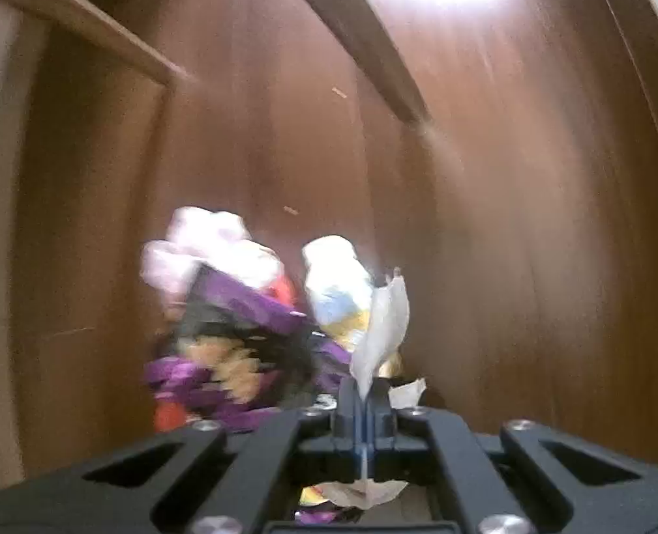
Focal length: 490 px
From this vantage point, how far off is the spot at pixel column 654, row 237? Answer: 36.3 cm.
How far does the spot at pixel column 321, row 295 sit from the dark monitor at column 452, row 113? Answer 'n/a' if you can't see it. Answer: n/a
I need to know: is the small white-and-yellow bottle over 30 cm from the camera? True or false? Answer 'n/a' if you can't see it. Answer: True.
